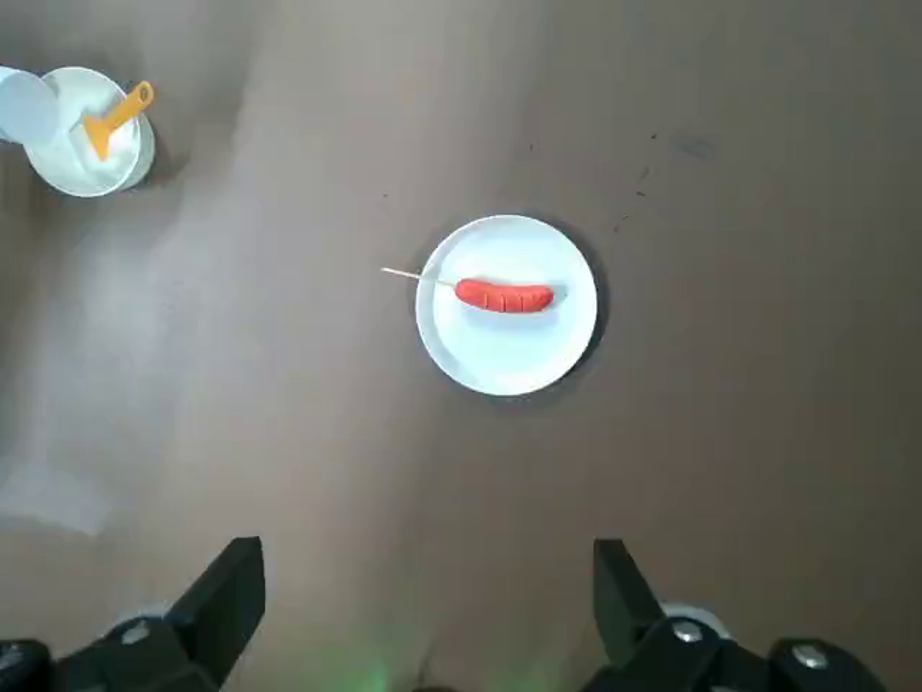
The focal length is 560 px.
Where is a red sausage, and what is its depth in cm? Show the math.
Location: (504, 299)
Opposite edges: (454, 292), (553, 301)
Size in pixels = √((553 - 454)² + (301 - 292)²) = 99 px
Actual size ≈ 10.0 cm
Distance = focal length × actual size / size in pixels = 560 × 10.0 / 99 = 56.6 cm
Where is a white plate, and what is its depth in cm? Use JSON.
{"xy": [504, 362], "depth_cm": 59.3}
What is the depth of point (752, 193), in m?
0.56
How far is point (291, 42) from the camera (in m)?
0.55
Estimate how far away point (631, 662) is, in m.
0.09
